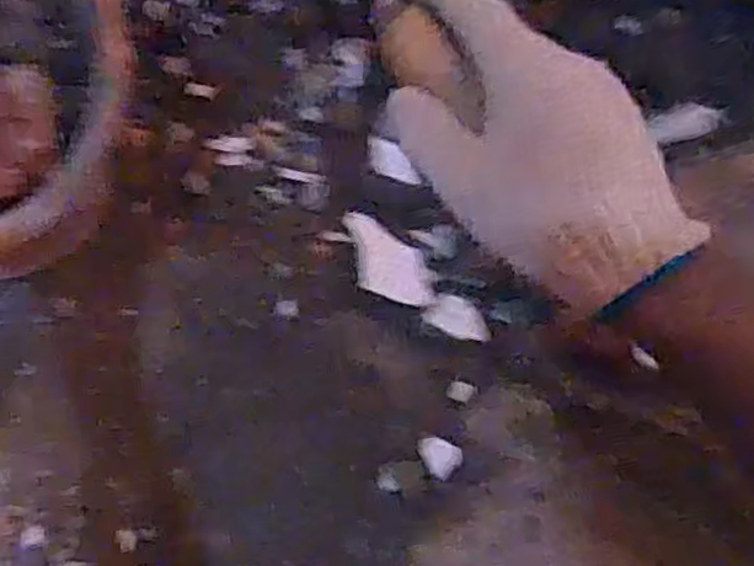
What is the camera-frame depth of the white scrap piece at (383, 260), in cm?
57.6
